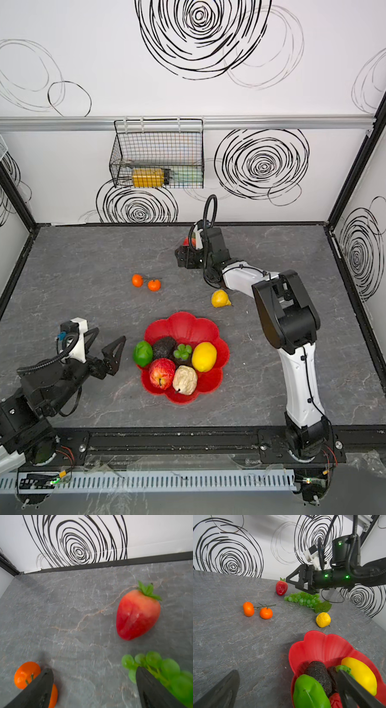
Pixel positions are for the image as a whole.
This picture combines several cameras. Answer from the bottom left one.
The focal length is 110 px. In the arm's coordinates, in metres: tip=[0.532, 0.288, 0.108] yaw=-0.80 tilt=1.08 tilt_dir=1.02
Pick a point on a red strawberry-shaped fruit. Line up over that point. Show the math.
Red strawberry-shaped fruit: at (138, 615)
Where the gripper would land: (117, 676)
Error right in the image ≈ 0.046 m
Error up in the image ≈ 0.065 m
Image right, in the arm's axes = (cos(yaw), sin(yaw)) = (cos(-0.80), sin(-0.80)) = (0.697, -0.717)
Image up, in the arm's axes = (-sin(yaw), cos(yaw)) = (0.717, 0.697)
Move = error right × image right + error up × image up = 0.046 × (0.697, -0.717) + 0.065 × (0.717, 0.697) = (0.079, 0.012) m
New position = tip + move = (0.532, 0.288) + (0.079, 0.012) = (0.611, 0.300) m
Distance to move = √(0.079² + 0.012²) = 0.080 m
Already lined up (within 0.02 m)? 0.080 ≥ 0.02, so no
